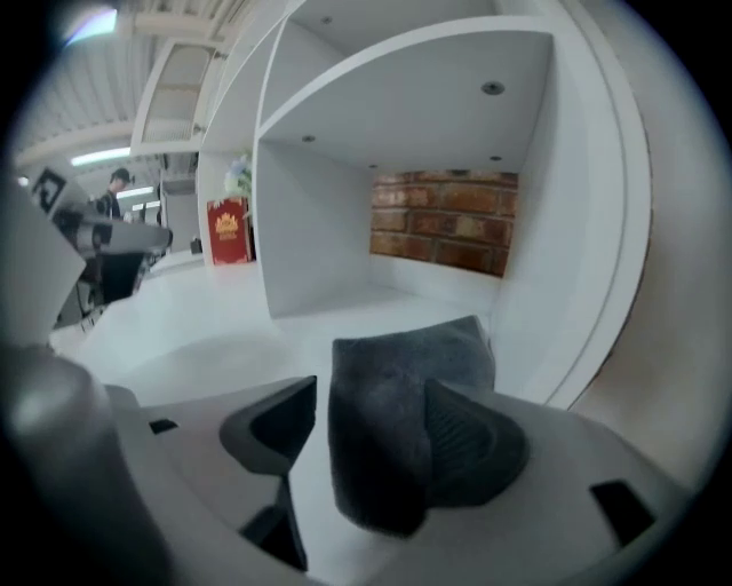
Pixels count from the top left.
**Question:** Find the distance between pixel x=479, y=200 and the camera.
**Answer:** 28.2 centimeters from the camera.

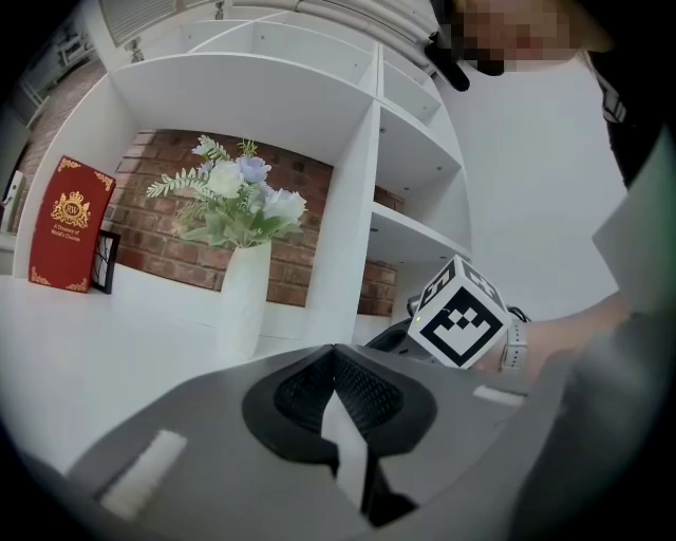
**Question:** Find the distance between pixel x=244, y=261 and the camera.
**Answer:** 21.7 centimeters from the camera.

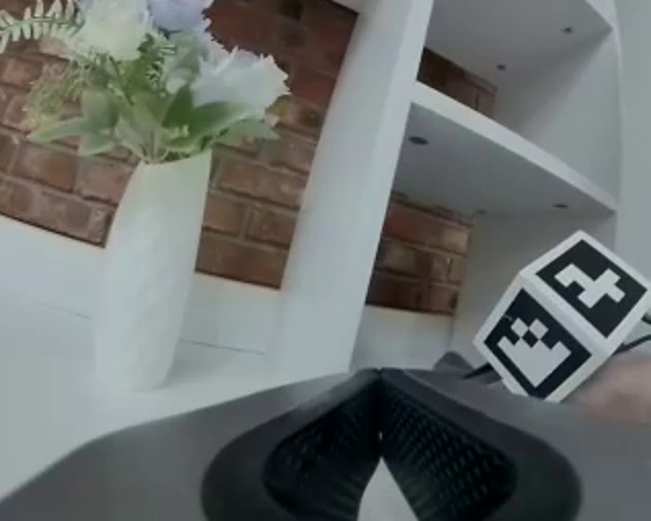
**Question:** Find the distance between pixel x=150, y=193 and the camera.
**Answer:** 21.8 centimeters from the camera.

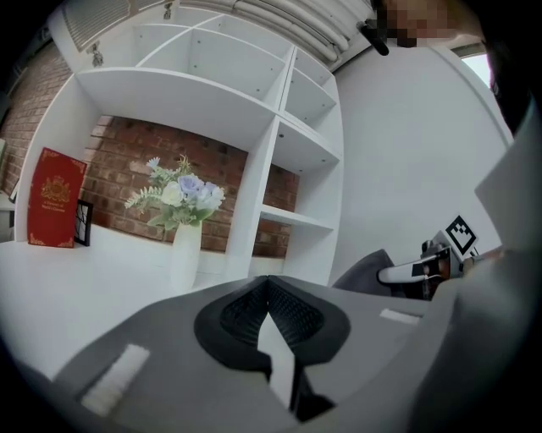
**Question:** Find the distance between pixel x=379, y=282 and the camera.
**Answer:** 15.7 centimeters from the camera.

